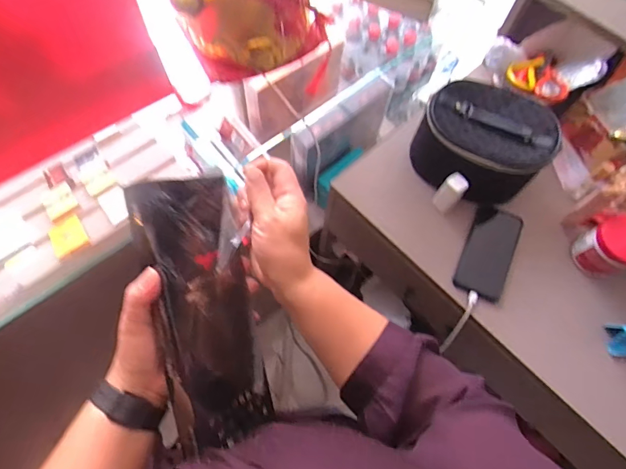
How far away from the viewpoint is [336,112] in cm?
91.4

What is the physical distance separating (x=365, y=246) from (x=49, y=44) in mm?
594

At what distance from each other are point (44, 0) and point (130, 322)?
32.2 cm

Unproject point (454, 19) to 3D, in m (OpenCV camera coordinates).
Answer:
(0.426, -0.647, 1.244)

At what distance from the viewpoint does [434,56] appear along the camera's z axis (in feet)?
4.102

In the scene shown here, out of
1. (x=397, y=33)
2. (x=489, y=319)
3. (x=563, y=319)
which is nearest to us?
(x=563, y=319)

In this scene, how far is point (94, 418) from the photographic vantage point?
1.103 feet

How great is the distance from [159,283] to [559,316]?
2.403 ft

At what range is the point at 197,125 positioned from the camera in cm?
100.6

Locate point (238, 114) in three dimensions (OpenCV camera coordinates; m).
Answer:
(-0.194, -0.314, 1.058)

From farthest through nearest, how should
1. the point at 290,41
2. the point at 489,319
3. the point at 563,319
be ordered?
the point at 489,319
the point at 563,319
the point at 290,41

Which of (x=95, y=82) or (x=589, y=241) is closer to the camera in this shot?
(x=95, y=82)

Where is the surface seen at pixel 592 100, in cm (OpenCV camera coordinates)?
(49.5, -23.8, 74.2)

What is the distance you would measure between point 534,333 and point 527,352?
0.050 meters

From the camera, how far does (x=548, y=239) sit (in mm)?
788

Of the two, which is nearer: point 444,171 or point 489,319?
point 444,171

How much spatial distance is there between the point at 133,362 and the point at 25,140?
1.047ft

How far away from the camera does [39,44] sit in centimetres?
41.3

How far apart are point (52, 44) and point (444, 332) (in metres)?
0.668

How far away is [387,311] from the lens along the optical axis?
1255 millimetres

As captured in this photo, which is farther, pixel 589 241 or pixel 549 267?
pixel 549 267

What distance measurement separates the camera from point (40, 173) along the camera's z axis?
0.861 metres

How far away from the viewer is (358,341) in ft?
1.223
